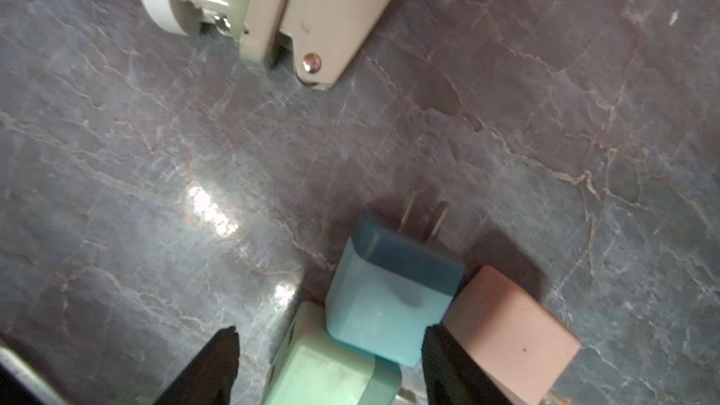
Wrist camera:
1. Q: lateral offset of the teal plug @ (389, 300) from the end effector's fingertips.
2.2 centimeters right
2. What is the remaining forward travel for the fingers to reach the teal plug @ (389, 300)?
~1.6 centimeters
